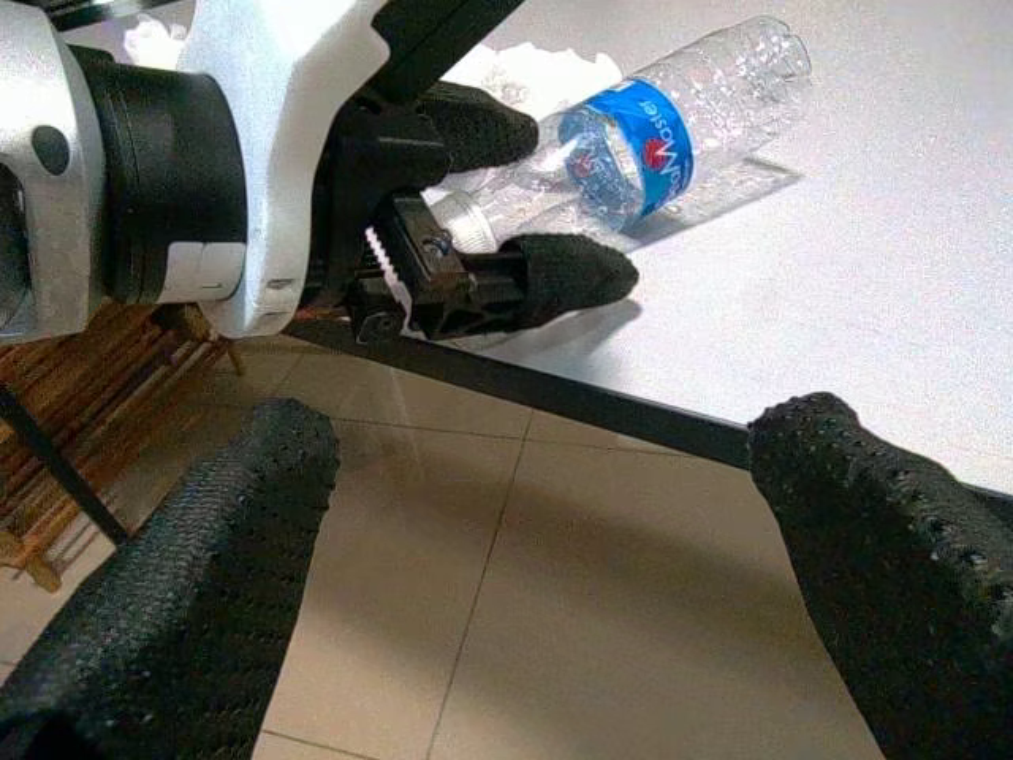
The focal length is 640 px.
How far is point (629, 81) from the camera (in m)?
0.231
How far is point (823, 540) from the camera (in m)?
0.082
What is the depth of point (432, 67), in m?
0.143
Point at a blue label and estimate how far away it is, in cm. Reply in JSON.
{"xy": [652, 127], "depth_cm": 21.9}
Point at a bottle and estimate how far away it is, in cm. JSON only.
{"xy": [621, 154], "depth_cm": 21.7}
